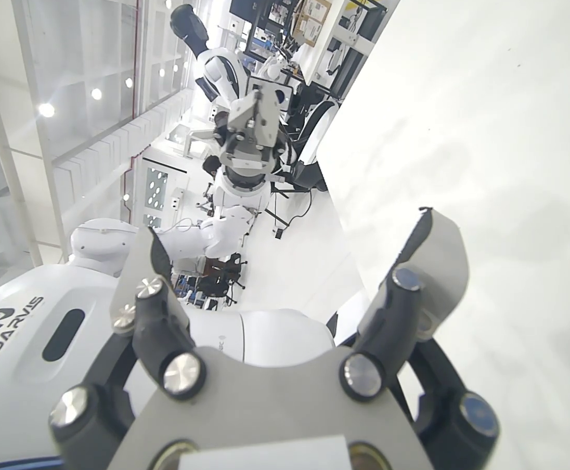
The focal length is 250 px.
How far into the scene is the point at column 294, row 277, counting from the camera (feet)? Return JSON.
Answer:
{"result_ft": 7.9}
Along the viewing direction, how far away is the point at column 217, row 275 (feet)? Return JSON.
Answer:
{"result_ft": 14.0}
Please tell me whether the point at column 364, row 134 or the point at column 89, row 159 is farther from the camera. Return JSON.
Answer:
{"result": "point at column 89, row 159"}
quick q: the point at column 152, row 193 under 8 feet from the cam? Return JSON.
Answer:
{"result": false}
